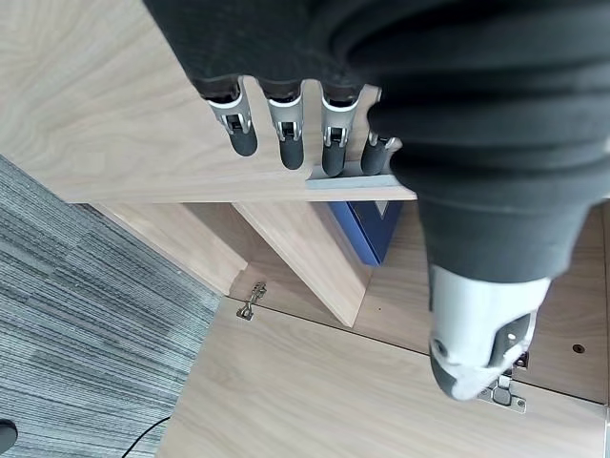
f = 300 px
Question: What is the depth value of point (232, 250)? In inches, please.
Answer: roughly 32.6 inches

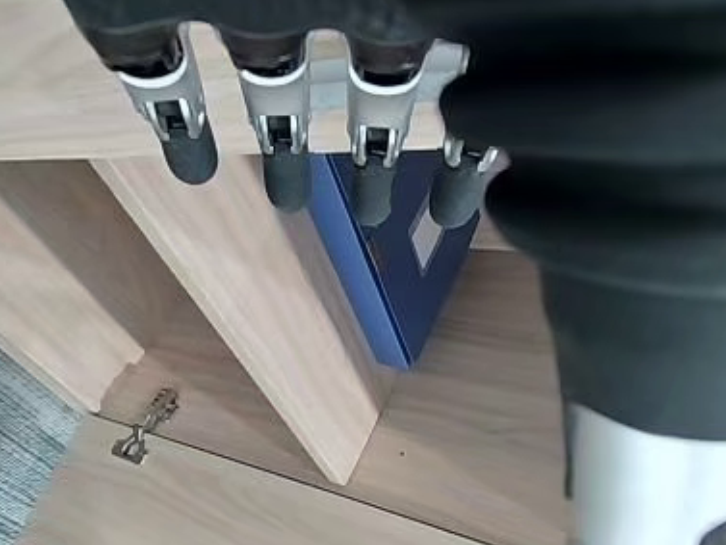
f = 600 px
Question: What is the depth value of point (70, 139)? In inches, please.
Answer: roughly 13.4 inches

